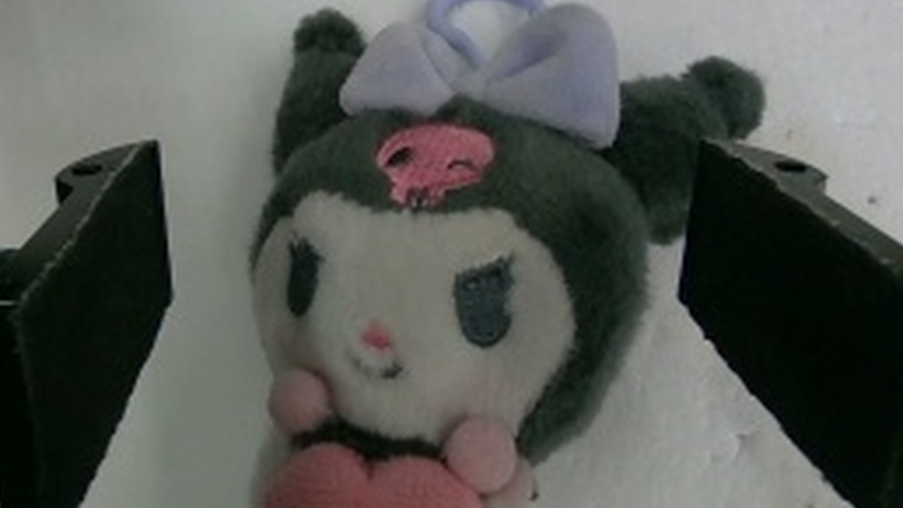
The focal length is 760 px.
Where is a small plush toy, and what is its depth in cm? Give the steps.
Position in the image: (484, 187)
Opposite edges: (254, 256), (629, 327)
Apparent size = sqrt((629 - 254)**2 + (327 - 256)**2) = 382 px
True size ~ 5.8 cm
Depth = focal length * true size / apparent size = 760 * 5.8 / 382 = 11.5 cm
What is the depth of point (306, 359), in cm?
11.2
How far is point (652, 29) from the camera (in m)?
0.17
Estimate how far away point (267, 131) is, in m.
0.18
